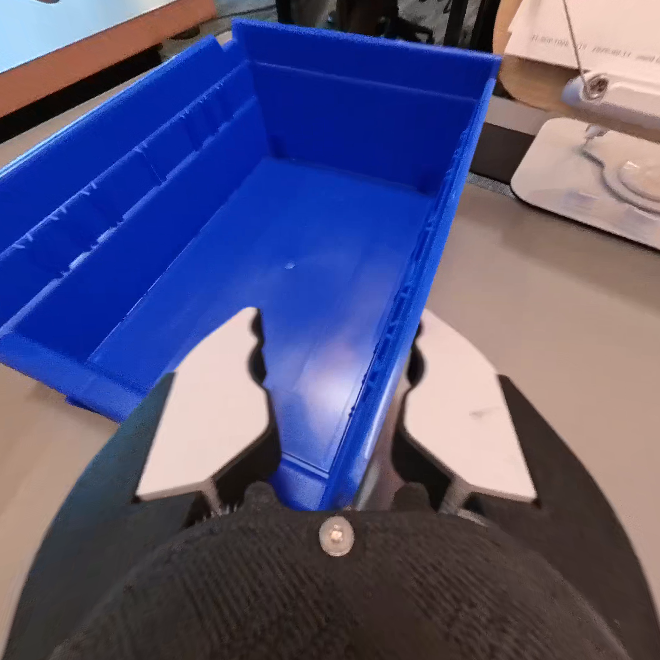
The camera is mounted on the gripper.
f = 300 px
Relative to the camera, is pixel x=284, y=0 nearer than pixel x=260, y=230? (Y/N)
N
Which has the larger depth value, pixel x=513, y=144 or pixel x=342, y=93?
pixel x=513, y=144
What depth would a depth sensor at the camera report for pixel x=543, y=39?
6.9 inches
What's the camera depth reading for pixel x=586, y=423?
7.1 inches
Where along the depth axis is pixel x=456, y=192, counting from the camera?
5.3 inches
In three-dimensional space, how far apart are pixel x=586, y=423 and pixel x=456, y=192?
6.4 inches
